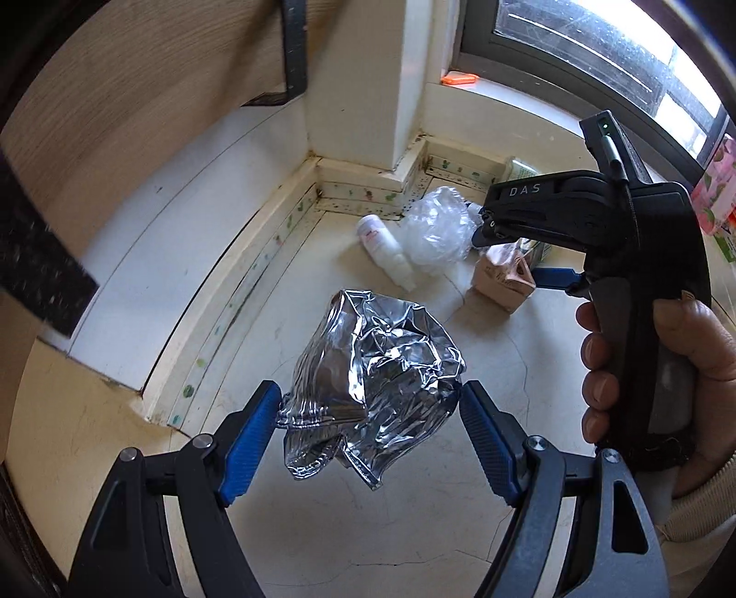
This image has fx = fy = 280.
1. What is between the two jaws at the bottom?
Crumpled silver foil
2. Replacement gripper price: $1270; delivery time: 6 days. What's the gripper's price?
$1270
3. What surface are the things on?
A cracked, off-white surface
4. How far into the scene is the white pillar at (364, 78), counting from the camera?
17.1 centimeters
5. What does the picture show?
A black and blue gripper is at a crumpled piece of shiny silver foil in a corner by a window, with a few small items behind it and a hand holding another gripper device on the right.
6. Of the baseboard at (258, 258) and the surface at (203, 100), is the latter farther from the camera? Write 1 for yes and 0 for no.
0
